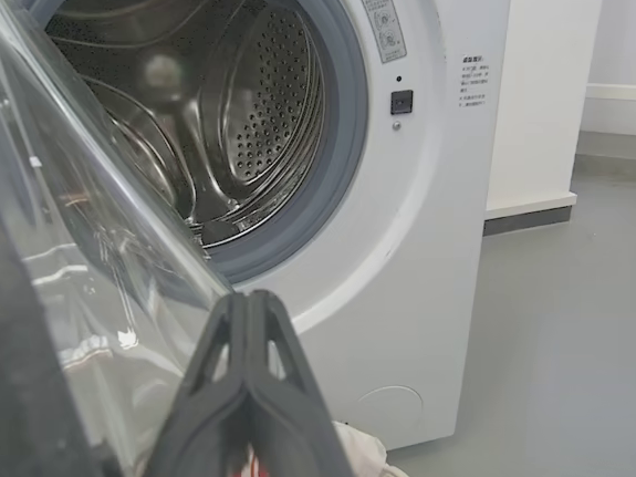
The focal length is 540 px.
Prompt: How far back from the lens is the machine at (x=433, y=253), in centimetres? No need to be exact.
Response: 60

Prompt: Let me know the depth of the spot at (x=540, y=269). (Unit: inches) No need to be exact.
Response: 48

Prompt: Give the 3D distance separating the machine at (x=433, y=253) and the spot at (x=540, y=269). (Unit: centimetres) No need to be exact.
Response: 71

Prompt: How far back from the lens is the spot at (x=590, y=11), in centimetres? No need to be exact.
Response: 121

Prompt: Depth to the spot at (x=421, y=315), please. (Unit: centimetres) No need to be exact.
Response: 64

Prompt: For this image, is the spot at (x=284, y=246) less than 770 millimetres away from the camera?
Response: yep

